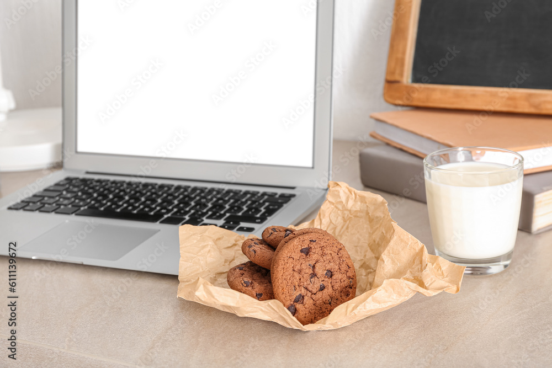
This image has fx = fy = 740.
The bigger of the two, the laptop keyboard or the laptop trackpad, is the laptop keyboard.
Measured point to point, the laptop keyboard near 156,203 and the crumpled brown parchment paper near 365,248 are 22.0 cm apart.
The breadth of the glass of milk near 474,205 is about 6.8 cm.
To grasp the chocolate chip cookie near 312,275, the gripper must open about 6.1 cm.
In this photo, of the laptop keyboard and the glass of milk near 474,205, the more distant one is the laptop keyboard.
